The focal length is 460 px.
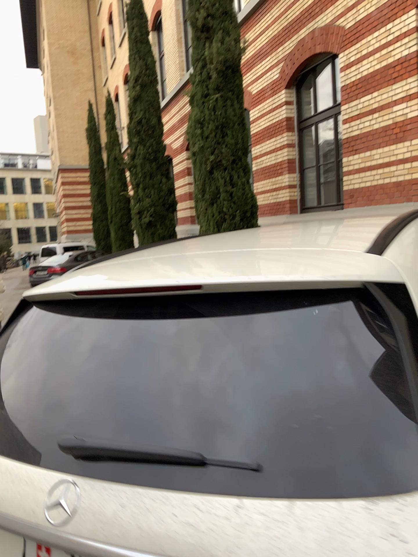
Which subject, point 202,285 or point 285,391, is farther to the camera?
point 202,285

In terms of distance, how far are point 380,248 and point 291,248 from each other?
22 centimetres

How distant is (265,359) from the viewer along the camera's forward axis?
88 centimetres

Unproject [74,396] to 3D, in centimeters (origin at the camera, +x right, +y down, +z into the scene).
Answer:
(-29, 27, 100)

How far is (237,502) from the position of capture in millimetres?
742

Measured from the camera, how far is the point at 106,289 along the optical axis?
3.58ft

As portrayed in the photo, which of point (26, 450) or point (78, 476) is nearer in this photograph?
point (78, 476)

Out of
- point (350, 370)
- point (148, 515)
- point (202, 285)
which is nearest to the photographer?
point (148, 515)

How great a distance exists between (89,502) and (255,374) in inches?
14.8

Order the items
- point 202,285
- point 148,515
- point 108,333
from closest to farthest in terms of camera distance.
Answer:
point 148,515 → point 202,285 → point 108,333

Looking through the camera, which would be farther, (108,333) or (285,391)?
(108,333)

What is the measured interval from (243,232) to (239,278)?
64 cm

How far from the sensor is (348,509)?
0.70m

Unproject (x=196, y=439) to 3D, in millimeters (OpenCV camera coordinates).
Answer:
(-21, 296, 822)

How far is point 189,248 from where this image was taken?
1.41 metres

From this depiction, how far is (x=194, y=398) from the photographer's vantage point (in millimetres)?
877

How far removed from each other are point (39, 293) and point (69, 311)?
105 millimetres

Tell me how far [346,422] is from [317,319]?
0.21 meters

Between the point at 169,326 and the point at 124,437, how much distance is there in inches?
9.8

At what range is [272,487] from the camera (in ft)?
2.42

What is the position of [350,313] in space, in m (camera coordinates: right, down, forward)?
(0.28, 0.08, 0.91)

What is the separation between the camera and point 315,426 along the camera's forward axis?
0.78 m

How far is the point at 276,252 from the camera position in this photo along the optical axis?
3.69ft
